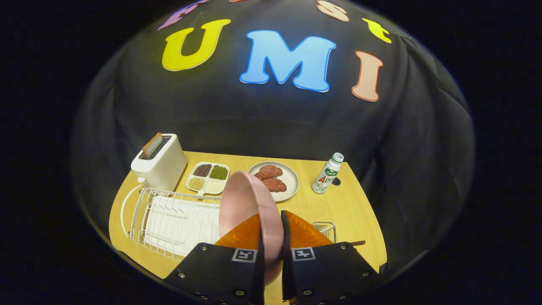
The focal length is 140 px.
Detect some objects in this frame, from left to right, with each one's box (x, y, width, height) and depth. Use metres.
- white toaster: [131, 133, 56, 58]; 0.336 m
- white divided plate: [144, 196, 75, 61]; 0.282 m
- white divided plate: [186, 162, 44, 34]; 0.438 m
- white divided plate: [249, 161, 50, 41]; 0.535 m
- raw meat patty: [254, 165, 29, 15]; 0.526 m
- raw meat patty: [262, 177, 25, 15]; 0.479 m
- white bottle: [312, 152, 32, 42]; 0.436 m

